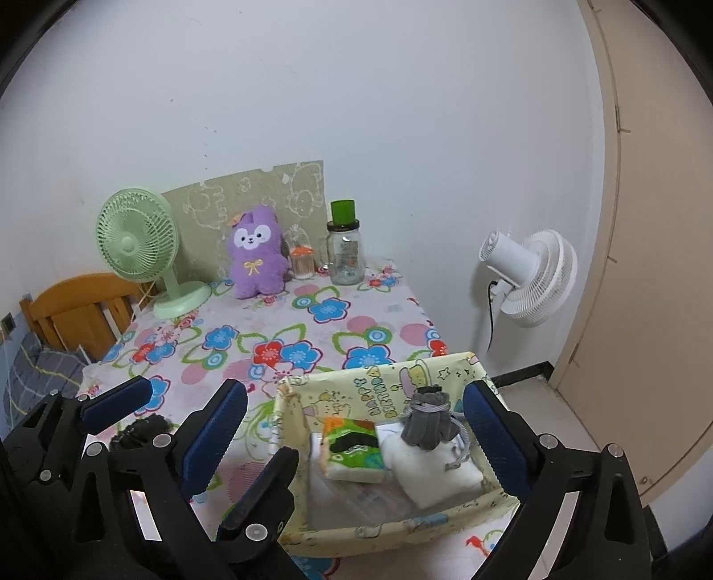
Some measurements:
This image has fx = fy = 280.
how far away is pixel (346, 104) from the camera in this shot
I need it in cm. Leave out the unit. 54.4
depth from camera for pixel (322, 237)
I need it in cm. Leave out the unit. 71.3
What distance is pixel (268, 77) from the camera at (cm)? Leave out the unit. 47.6
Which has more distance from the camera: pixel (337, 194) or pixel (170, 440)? pixel (337, 194)
